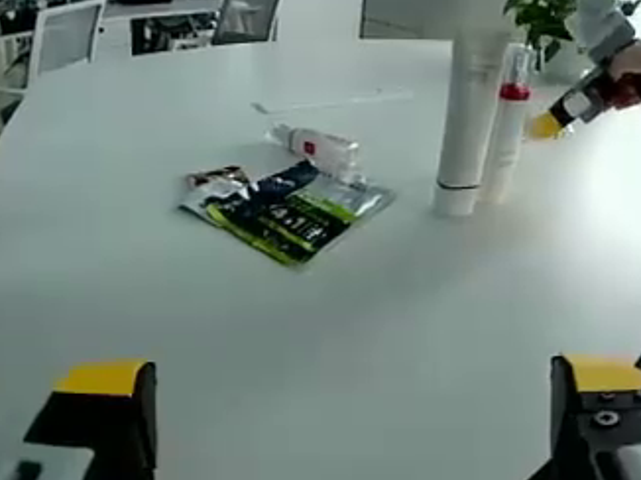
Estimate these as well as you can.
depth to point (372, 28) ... 352.2 centimetres
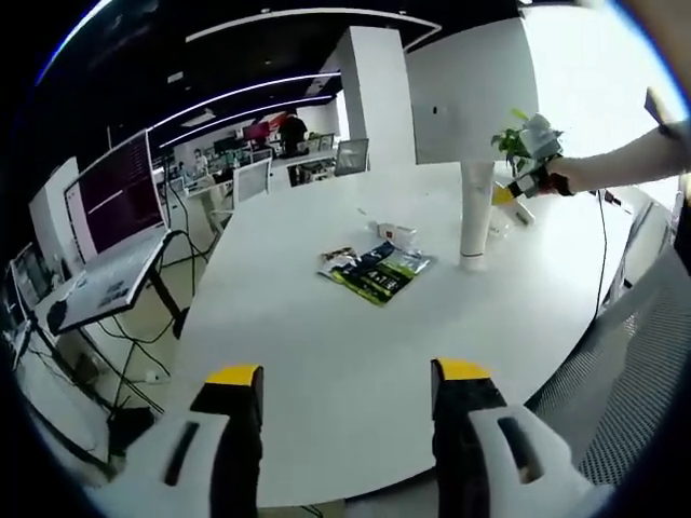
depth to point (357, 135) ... 283.4 centimetres
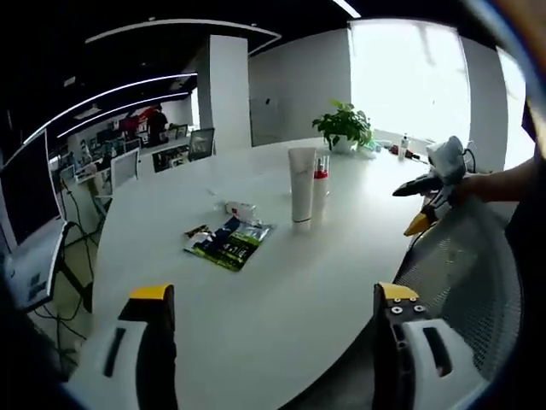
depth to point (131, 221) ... 45.4 centimetres
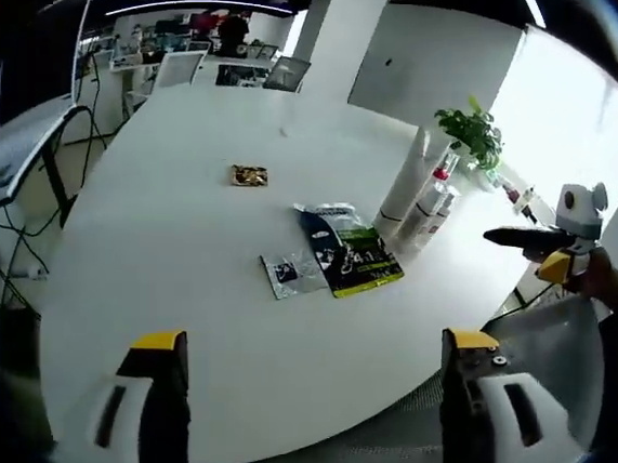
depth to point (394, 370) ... 20.0 centimetres
